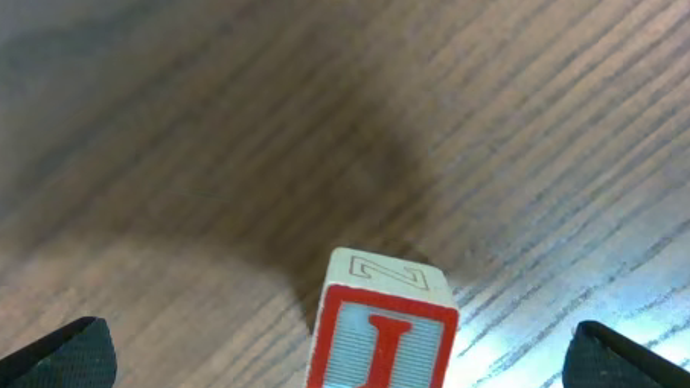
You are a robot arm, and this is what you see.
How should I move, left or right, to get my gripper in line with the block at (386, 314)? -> right
